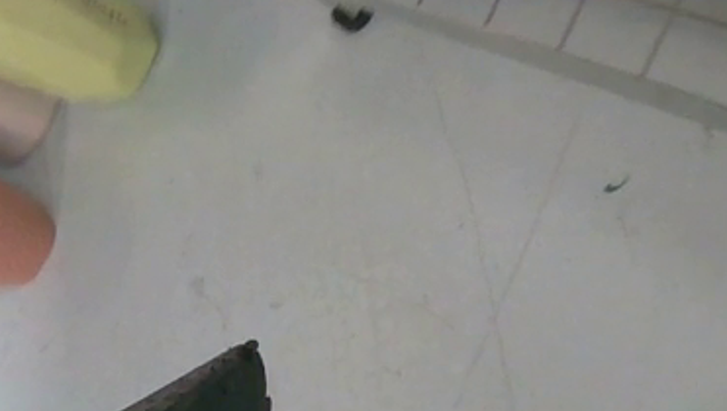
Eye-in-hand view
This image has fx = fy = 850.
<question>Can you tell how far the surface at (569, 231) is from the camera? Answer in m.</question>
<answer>0.363 metres or so.</answer>
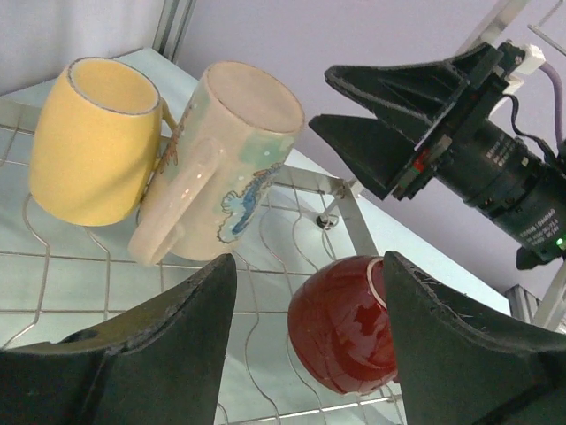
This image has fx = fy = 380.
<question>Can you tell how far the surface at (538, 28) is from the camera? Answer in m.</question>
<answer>0.426 metres or so.</answer>
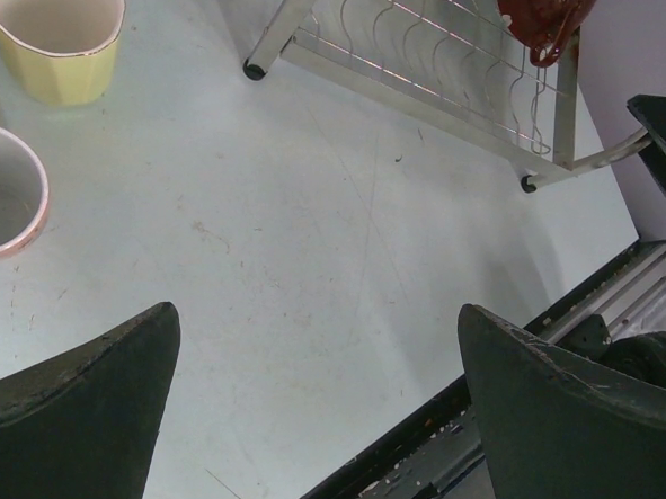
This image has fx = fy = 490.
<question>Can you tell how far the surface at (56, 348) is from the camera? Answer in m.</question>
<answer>0.371 metres or so.</answer>
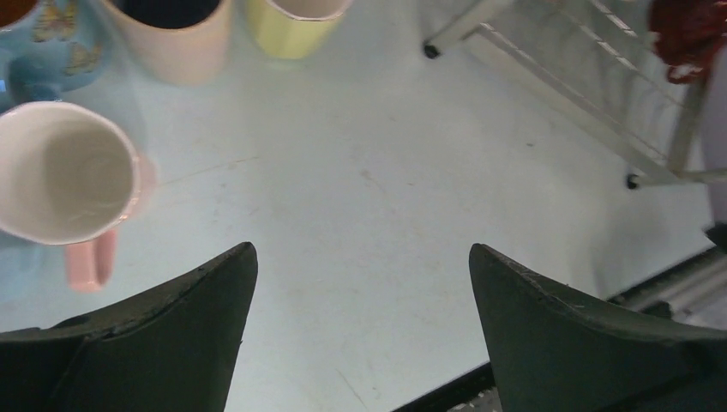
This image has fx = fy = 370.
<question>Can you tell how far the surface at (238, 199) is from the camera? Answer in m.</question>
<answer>0.356 metres or so.</answer>
